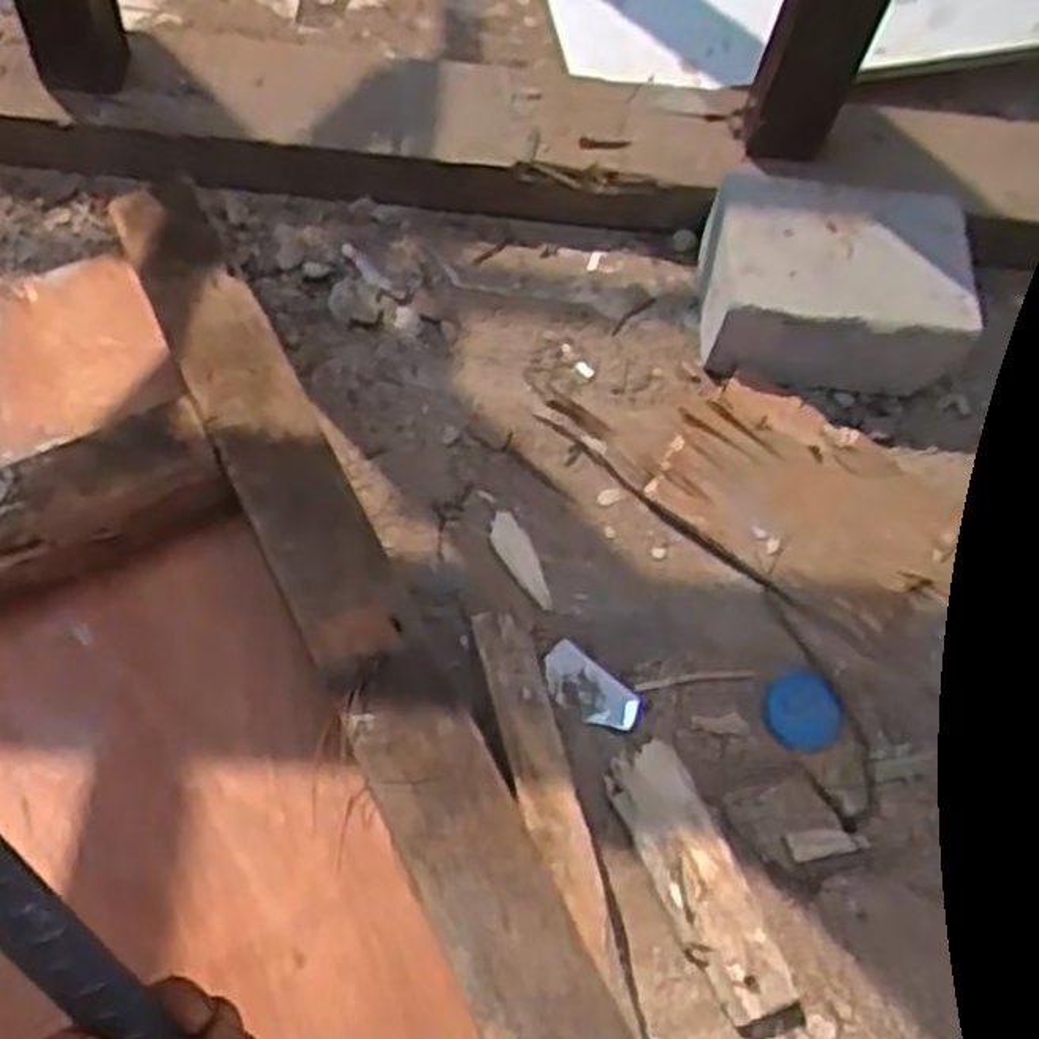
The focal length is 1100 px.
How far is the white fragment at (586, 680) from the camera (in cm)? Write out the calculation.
Edges: (544, 656), (634, 728)
Real size ≈ 8.1 cm
Size in pixels = sqrt((634 - 544)^2 + (728 - 656)^2) = 115 px
Depth = focal length * real size / size in pixels = 1100 * 8.1 / 115 = 77.5 cm
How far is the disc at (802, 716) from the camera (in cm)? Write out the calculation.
Edges: (802, 669), (802, 751)
Real size ≈ 5.8 cm
Size in pixels = 751 - 669 = 82 px
Depth = focal length * real size / size in pixels = 1100 * 5.8 / 82 = 77.8 cm
